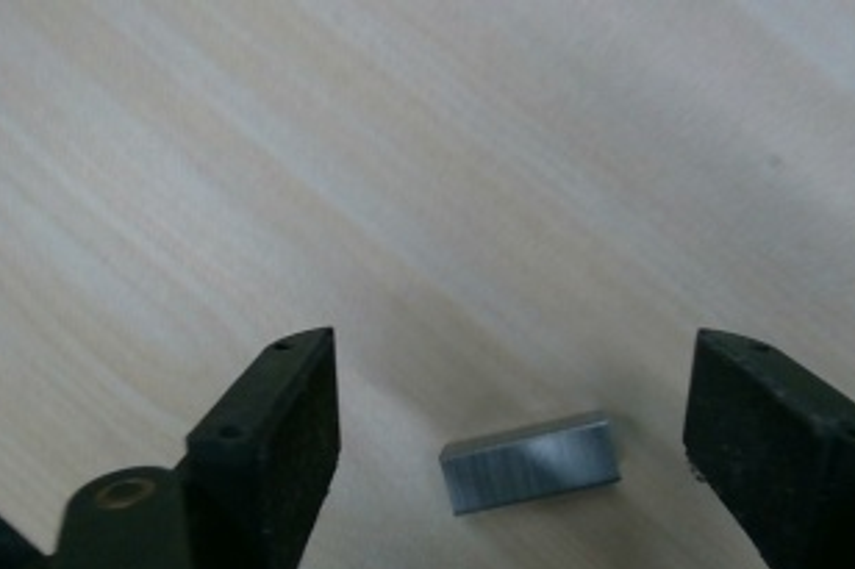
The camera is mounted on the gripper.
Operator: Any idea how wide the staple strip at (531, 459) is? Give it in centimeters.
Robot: 1.4 centimeters
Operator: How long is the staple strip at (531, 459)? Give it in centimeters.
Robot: 3.5 centimeters
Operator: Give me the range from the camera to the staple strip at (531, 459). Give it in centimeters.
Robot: 11.9 centimeters
